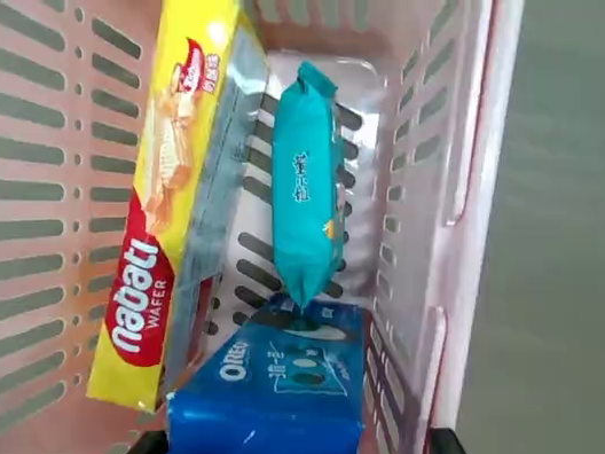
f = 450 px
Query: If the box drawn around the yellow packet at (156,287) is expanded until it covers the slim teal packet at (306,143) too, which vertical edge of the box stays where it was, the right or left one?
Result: left
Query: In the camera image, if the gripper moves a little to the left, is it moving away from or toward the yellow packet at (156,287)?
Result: toward
